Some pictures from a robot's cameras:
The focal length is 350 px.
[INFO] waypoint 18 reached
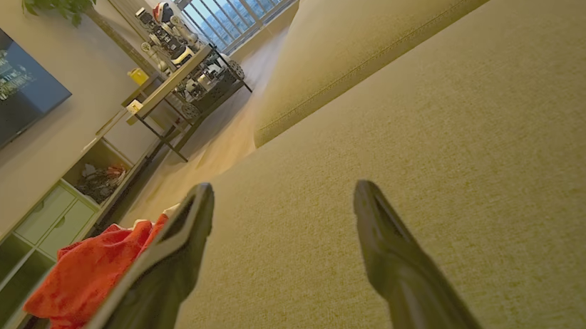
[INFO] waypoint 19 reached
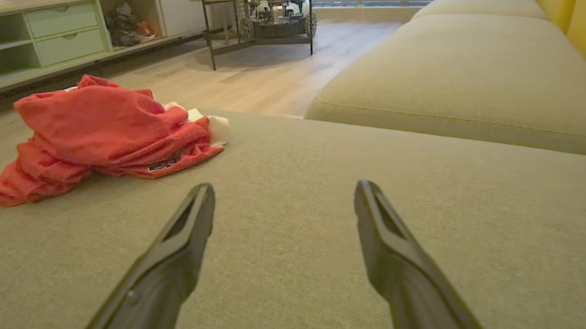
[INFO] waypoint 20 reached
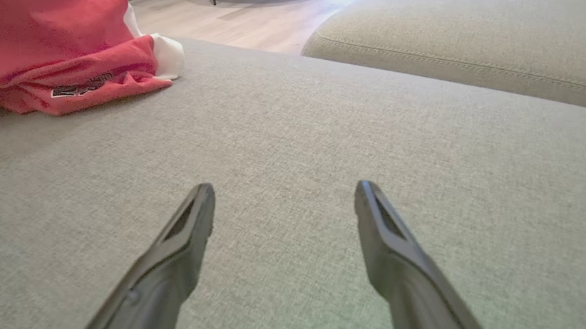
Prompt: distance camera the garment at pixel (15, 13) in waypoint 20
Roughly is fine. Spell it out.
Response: Twenty-four centimetres

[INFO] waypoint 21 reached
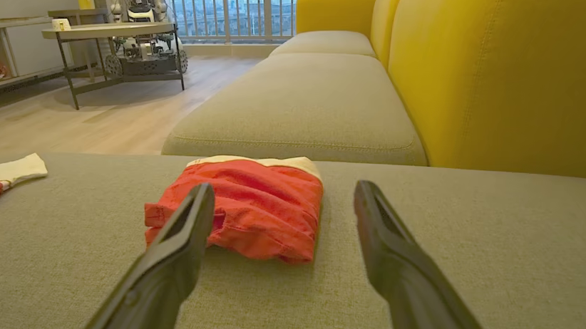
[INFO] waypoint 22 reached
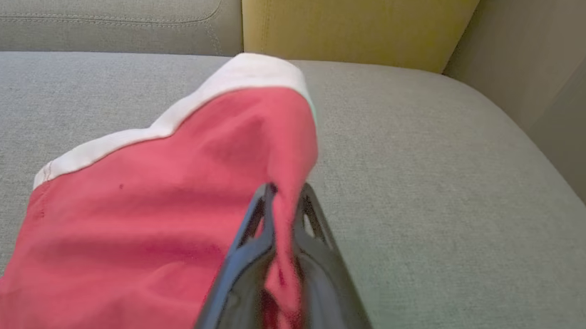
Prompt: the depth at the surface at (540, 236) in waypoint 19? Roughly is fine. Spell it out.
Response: Twenty-seven centimetres

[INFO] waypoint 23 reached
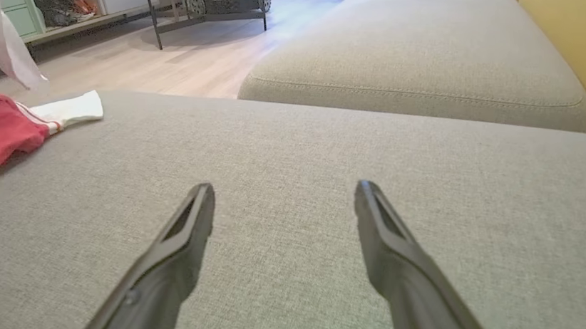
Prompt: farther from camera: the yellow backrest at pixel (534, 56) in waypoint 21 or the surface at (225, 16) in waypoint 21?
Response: The surface at (225, 16) in waypoint 21

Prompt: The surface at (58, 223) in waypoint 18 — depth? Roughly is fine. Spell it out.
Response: Two hundred seven centimetres

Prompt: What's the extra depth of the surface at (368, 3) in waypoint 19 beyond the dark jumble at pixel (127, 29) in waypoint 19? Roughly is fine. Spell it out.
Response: One hundred forty-one centimetres

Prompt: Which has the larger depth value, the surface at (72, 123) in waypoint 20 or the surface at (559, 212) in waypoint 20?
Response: The surface at (72, 123) in waypoint 20

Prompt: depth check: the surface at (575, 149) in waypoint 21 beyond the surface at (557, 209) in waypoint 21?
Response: Yes

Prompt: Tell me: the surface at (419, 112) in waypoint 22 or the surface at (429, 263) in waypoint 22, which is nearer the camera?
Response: The surface at (429, 263) in waypoint 22

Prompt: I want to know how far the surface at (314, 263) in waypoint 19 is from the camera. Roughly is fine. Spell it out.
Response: Twenty-six centimetres

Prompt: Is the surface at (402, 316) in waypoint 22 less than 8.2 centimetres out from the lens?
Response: No

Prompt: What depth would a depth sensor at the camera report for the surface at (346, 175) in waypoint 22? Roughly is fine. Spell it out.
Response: Twenty-eight centimetres

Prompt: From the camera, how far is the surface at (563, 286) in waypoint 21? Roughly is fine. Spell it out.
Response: Twenty-nine centimetres

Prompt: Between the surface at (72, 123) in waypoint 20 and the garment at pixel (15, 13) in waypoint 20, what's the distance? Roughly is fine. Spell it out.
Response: Nine centimetres

